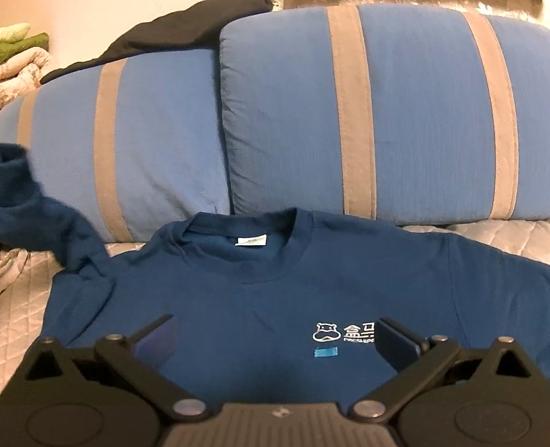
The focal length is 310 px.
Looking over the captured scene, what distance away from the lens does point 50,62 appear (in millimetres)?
686

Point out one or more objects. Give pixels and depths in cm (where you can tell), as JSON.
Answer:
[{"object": "quilted bed cover", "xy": [12, 317]}, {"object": "white logo", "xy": [343, 332], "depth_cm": 26.6}, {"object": "dark garment", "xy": [198, 24], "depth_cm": 42.0}, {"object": "navy sweatshirt", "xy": [322, 296], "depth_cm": 30.7}]

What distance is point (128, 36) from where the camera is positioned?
1.422ft

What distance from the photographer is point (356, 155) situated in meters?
0.38

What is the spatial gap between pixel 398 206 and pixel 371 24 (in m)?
0.26

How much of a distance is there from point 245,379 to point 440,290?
0.671ft

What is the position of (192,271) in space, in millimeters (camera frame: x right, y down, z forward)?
(-102, 58, 366)

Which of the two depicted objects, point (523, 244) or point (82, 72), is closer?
point (523, 244)

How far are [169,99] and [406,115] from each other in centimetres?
33.7

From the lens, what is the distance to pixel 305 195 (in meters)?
0.41

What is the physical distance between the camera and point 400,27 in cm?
33.3

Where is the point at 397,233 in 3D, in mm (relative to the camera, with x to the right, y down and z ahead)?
(147, 11, 351)

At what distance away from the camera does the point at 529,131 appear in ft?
1.02

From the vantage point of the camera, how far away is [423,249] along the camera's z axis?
1.045 ft

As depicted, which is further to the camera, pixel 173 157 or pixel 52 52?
pixel 52 52

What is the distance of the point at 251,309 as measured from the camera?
12.07 inches

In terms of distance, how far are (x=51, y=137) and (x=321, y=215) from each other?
483 millimetres

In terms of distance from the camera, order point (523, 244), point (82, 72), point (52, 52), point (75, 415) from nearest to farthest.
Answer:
point (75, 415)
point (523, 244)
point (82, 72)
point (52, 52)
